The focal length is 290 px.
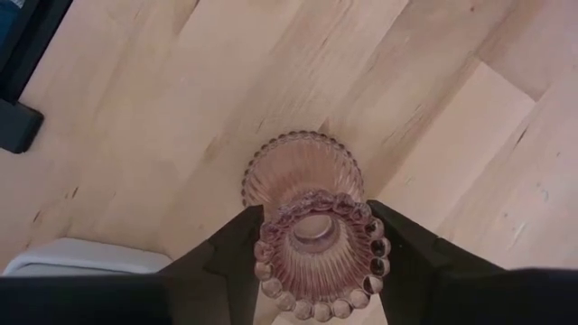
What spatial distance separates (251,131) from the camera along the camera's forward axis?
6.51 inches

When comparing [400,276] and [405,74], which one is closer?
[400,276]

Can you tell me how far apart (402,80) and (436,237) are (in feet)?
0.36

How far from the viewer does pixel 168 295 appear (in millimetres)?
35

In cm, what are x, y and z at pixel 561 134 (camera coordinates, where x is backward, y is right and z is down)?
(-16.6, 15.7, -1.7)

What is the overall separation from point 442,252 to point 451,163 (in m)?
0.12

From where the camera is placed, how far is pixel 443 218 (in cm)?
17.3

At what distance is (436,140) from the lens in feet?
0.55

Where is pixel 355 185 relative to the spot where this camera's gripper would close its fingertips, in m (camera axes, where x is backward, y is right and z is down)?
(-0.048, 0.026, -0.007)

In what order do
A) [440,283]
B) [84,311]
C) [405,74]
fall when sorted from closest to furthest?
[84,311] < [440,283] < [405,74]

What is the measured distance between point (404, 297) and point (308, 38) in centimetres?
13.3

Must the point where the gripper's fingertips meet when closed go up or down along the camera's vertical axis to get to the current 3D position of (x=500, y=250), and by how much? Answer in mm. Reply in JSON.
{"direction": "down", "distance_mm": 33}

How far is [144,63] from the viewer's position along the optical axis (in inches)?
6.29

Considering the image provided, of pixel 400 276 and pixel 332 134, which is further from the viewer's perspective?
pixel 332 134

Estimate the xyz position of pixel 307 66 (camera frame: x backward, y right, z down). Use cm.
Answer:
(-16.0, 1.1, -5.4)

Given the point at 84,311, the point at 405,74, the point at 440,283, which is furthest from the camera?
the point at 405,74

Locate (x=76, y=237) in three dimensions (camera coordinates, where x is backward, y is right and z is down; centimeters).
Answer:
(-17.4, -12.6, 4.4)

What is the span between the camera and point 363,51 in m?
0.16

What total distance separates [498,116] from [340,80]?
0.303 ft

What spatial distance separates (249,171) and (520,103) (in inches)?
6.17

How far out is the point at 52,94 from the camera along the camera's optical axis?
16.2 centimetres

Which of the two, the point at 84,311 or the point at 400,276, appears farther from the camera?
the point at 400,276

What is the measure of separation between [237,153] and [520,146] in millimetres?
163

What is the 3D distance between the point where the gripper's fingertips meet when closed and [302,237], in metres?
0.01

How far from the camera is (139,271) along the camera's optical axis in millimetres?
148

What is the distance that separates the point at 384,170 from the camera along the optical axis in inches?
6.64

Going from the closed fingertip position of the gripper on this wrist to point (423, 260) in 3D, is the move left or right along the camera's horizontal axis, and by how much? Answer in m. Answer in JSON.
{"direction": "right", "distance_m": 0.021}
